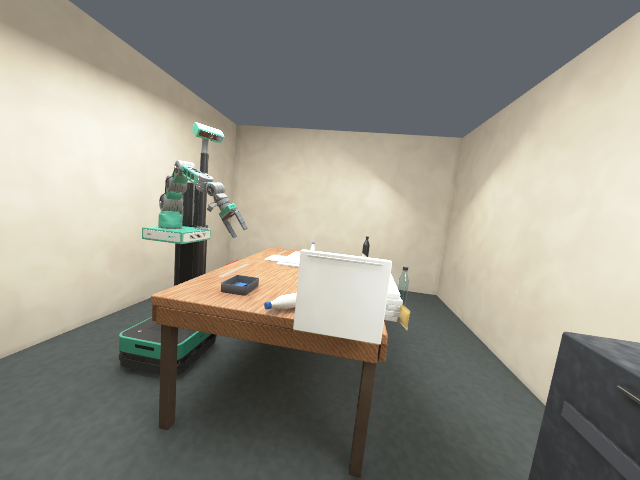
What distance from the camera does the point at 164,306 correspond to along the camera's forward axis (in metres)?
1.150

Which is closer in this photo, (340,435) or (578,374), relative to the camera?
(578,374)

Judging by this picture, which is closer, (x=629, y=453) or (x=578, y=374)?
(x=629, y=453)

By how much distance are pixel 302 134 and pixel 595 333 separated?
13.371 ft

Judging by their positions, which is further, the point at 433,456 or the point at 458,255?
the point at 458,255

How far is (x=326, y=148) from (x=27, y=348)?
3999 millimetres

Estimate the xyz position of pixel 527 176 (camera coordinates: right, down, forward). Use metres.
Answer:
(1.883, -0.576, 2.220)

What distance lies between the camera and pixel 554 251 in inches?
71.88

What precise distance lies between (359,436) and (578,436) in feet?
2.538

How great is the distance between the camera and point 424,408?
1606mm

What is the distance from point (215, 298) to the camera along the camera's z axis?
3.912 ft

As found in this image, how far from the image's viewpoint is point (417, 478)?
3.828ft

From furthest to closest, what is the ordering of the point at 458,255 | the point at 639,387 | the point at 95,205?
the point at 458,255 > the point at 95,205 > the point at 639,387

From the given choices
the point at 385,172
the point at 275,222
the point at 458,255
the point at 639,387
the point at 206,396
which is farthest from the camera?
the point at 275,222

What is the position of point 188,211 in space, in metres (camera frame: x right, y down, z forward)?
(-0.998, -0.216, 1.857)

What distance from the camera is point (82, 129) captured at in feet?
6.498

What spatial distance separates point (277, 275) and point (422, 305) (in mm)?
2665

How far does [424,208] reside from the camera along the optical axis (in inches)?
157.51

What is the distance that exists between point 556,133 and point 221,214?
2.587 meters

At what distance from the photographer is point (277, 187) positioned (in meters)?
4.323

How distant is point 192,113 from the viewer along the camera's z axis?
3.198m

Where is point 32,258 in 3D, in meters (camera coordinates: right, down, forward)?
(-2.075, 0.134, 1.766)

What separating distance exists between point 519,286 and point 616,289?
79.5 centimetres
